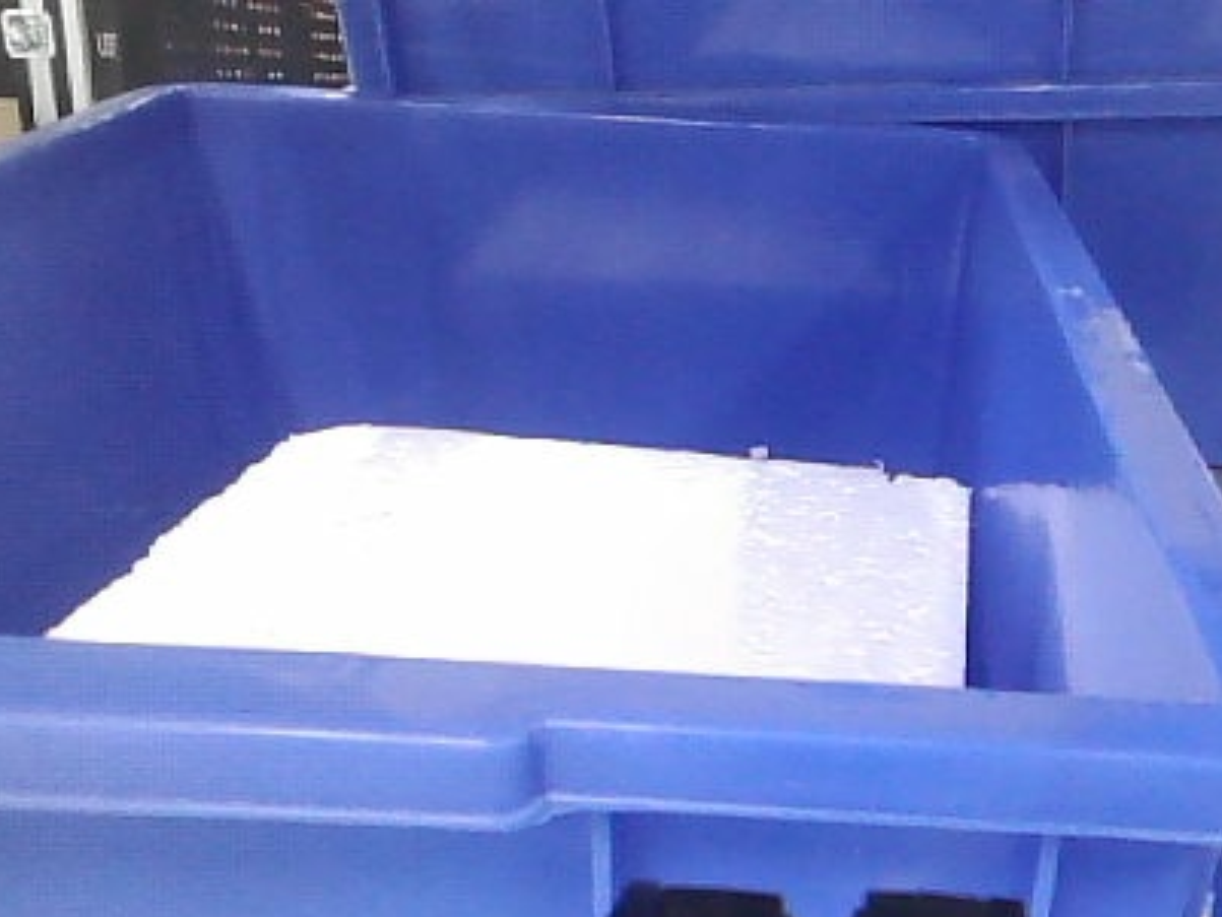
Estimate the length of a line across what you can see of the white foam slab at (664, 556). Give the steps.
Physical size ≈ 24.4 cm
Edge pixels: (172, 529), (966, 574)
Size in pixels = √((966 - 172)² + (574 - 529)²) = 795 px
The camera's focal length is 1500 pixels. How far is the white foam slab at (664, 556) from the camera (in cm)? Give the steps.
Distance = focal length × physical size / size in pixels = 1500 × 24.4 / 795 = 46.0 cm
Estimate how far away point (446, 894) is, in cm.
23.0
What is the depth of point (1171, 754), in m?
0.205
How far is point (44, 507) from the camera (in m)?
0.479
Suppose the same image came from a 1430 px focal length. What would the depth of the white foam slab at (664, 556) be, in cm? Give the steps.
Distance = focal length × physical size / size in pixels = 1430 × 24.4 / 795 = 43.9 cm
